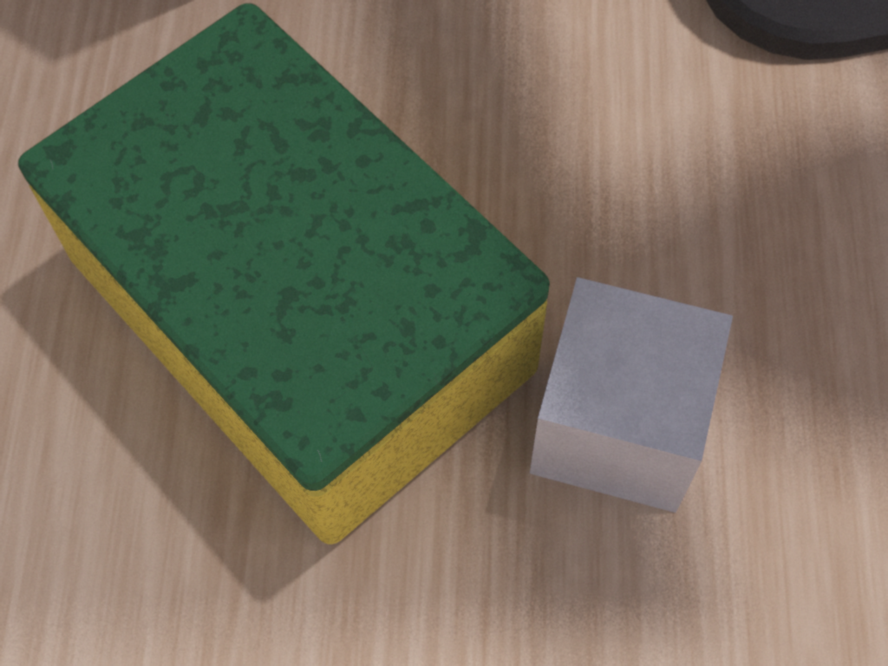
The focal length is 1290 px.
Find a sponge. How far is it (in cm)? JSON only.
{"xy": [292, 265], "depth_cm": 23.2}
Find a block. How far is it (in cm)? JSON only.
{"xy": [630, 395], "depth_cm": 23.1}
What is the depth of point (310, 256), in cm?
23.3
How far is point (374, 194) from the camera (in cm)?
23.8
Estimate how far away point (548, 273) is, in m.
0.275
